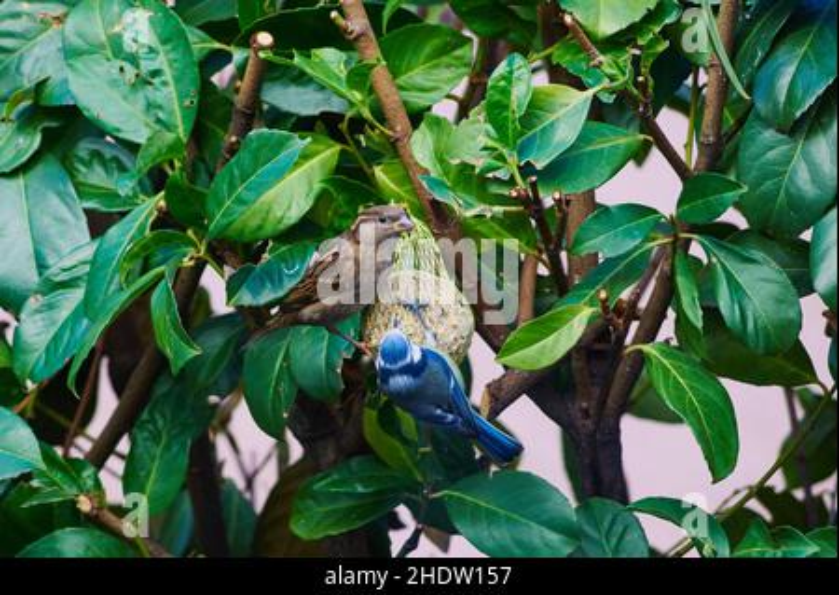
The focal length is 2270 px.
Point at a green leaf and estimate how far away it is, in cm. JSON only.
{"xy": [181, 415], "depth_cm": 180.8}
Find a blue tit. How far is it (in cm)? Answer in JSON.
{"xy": [437, 394], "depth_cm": 147.4}
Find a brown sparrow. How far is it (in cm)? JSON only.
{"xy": [343, 273], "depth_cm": 160.4}
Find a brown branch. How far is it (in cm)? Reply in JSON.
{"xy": [142, 377], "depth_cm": 185.3}
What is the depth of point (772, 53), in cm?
157.8
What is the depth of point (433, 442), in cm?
182.6
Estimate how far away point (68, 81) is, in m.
1.722
